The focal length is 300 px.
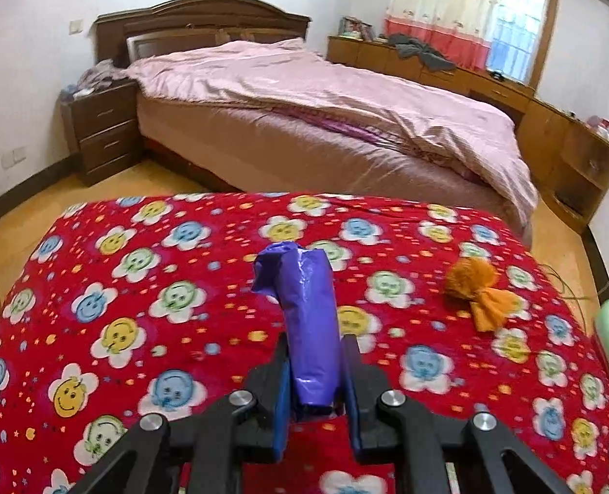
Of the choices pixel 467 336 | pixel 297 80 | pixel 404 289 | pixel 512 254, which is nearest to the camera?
pixel 467 336

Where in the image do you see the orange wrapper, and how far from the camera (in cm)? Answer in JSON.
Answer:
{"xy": [481, 296], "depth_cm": 20.8}

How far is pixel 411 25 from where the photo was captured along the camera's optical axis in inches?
99.24

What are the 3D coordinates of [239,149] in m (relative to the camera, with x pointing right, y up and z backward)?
(-0.243, 0.366, -1.058)

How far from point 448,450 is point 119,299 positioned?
222mm

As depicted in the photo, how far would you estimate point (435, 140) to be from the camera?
28.03 inches

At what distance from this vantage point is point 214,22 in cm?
169.3

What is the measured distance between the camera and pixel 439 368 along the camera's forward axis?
0.566ft

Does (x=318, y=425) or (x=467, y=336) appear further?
(x=467, y=336)

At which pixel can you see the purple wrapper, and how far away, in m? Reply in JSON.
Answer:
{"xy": [308, 323], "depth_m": 0.102}

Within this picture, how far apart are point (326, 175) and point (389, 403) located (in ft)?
2.851

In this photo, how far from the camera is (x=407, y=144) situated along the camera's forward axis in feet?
2.529

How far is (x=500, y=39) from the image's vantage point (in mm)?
2136

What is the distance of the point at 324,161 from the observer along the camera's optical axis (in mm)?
880

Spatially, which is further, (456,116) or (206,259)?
(456,116)

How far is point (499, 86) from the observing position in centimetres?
212.2

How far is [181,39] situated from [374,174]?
1782 mm

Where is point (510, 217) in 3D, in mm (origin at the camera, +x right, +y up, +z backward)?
(528, 86, -636)

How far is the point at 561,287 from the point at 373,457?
1.695 m
